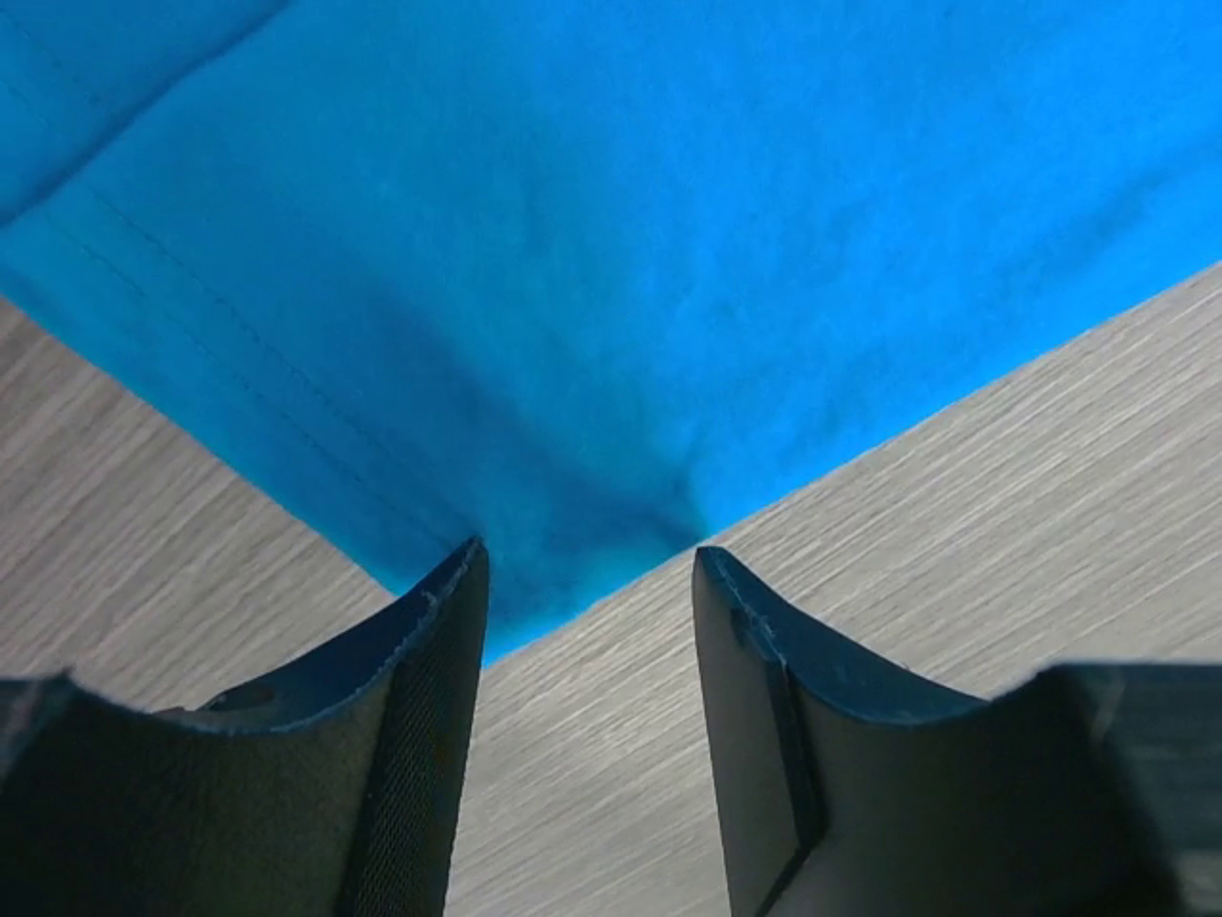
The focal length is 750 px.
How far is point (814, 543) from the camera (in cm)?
17.2
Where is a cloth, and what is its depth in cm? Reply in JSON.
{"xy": [554, 277], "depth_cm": 12.2}
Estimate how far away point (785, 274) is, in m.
0.128
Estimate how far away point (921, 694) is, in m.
0.073
